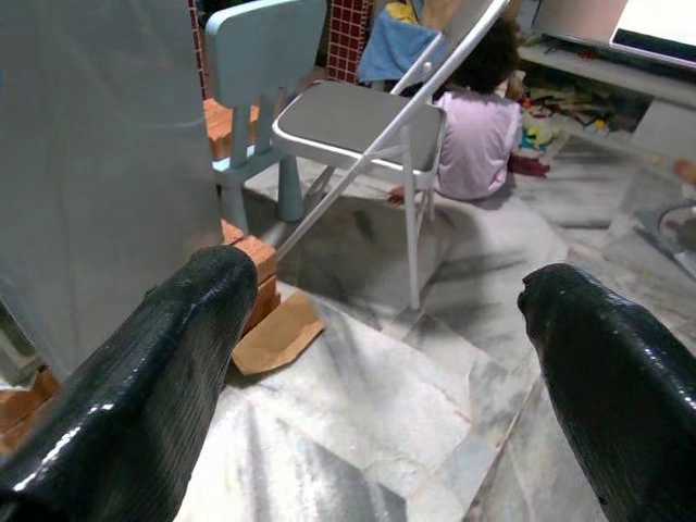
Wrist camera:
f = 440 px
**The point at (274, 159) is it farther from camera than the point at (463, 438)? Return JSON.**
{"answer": true}

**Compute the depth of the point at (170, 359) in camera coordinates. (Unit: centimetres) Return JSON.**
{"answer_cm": 6.3}

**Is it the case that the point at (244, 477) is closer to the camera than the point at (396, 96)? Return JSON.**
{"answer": true}

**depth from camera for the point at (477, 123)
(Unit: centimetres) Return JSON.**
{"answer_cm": 129.9}

